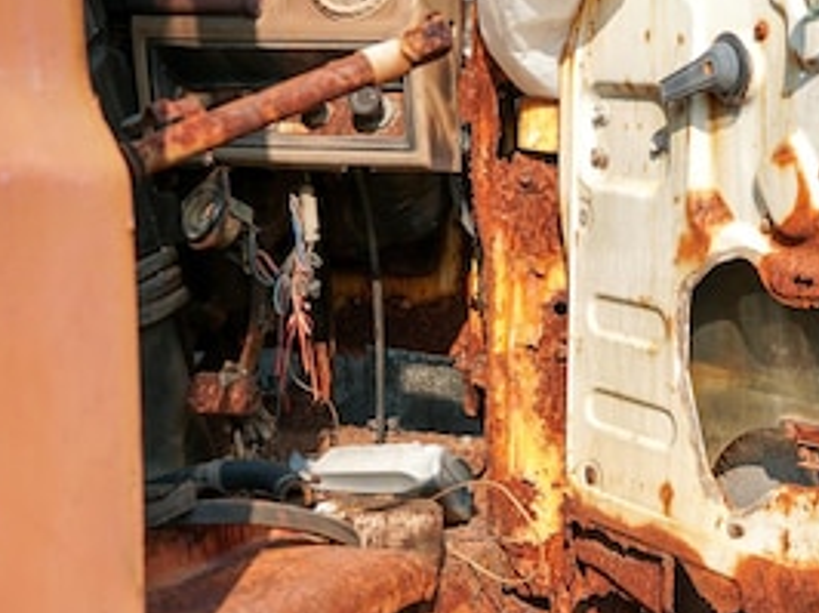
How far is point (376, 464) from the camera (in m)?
3.10
